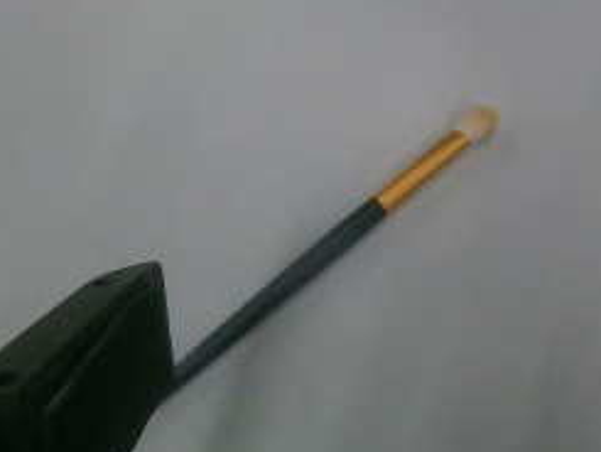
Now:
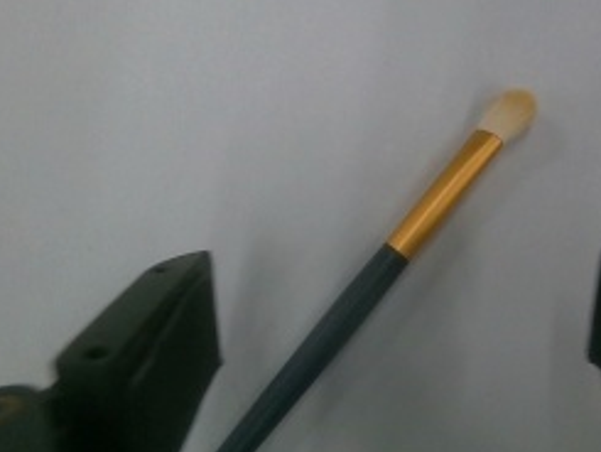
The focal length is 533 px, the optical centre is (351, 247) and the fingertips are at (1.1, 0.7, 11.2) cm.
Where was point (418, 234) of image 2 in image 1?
[397, 194]
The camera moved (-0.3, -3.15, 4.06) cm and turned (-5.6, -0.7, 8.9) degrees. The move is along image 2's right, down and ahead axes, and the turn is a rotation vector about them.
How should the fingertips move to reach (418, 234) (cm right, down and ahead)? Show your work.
In image 1: (397, 194)
Lens distortion: small
Without the rotation = (397, 194) rotated by (5.6, 0.7, -8.9) degrees = (391, 134)
Disparity in y = 134 - 234 = -100 px
Pixels from centre = 134 - 247 = -113 px
Depth = (focal length · move down - pixels from centre · move ahead) / disparity = (533 · (-3.15) - (-113) · 4.06) / (-100) = (-1678.95 - (-458.78)) / (-100) = -1220.17 / (-100) = 12.2 cm
Right of the camera = (x - centre x) · depth / focal length = (418 - 351) · 12.2 / 533 = 1.5 cm
Down from the camera = (y - centre y) · depth / focal length = (234 - 247) · 12.2 / 533 = -0.3 cm
From the fingertips = (right, down, depth) - fingertips = (1.5, -0.3, 12.2) - (1.1, 0.7, 11.2) = (0.4, -1.0, 1.0) cm
Is that point where the fingertips would close? maybe
